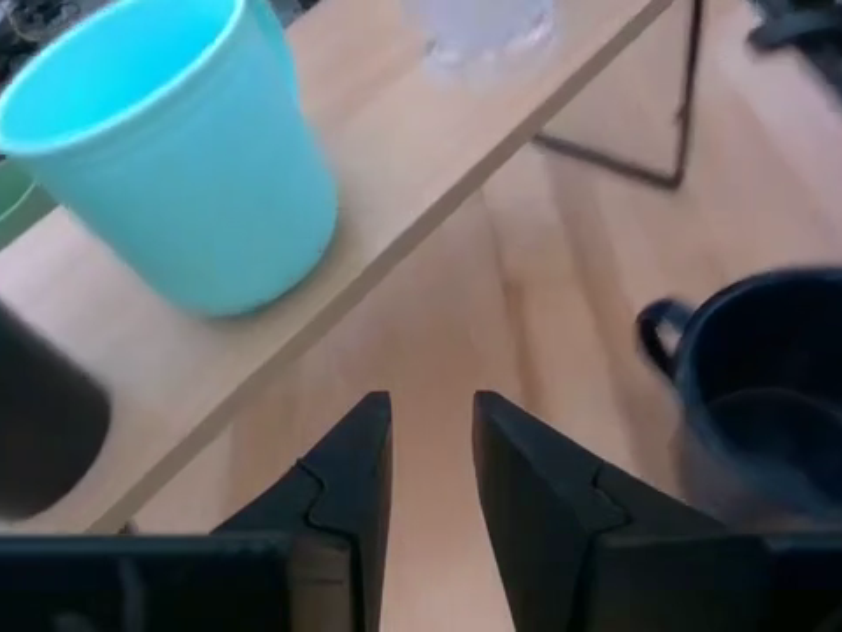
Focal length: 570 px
sideways alignment to the cyan mug at 149,122 ... left by 6.9 cm
sideways alignment to the black cup at 800,369 ... right by 18.3 cm
axial distance tip to the cyan mug at 149,122 ... 5.5 cm
the black cup at 800,369 depth value ... 26.0 cm
vertical aim offset for the cyan mug at 149,122, gripper frame ... up by 5.4 cm
